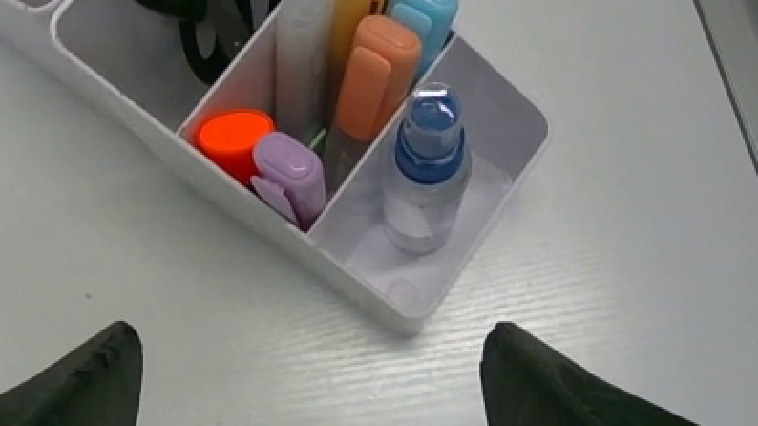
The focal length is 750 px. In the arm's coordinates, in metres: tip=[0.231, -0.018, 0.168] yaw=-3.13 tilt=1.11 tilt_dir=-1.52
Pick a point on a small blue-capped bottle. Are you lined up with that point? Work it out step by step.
Small blue-capped bottle: pixel (428, 176)
Where the gripper would land if it went straight down: (354, 387)
Gap right in the picture ≈ 0.030 m
Gap up in the picture ≈ 0.062 m
Picture right, in the arm's axes = (cos(yaw), sin(yaw)) = (cos(-3.13), sin(-3.13)) = (-1.000, -0.012)
Picture up, in the arm's axes = (-sin(yaw), cos(yaw)) = (0.012, -1.000)
Move = gap right × picture right + gap up × picture up = 0.030 × (-1.000, -0.012) + 0.062 × (0.012, -1.000) = (-0.029, -0.062) m
New position = tip + move = (0.231, -0.018) + (-0.029, -0.062) = (0.202, -0.080) m
Distance to move = √((-0.029)² + (-0.062)²) = 0.068 m
Lined up (within 0.02 m)? 0.068 ≥ 0.02, so no
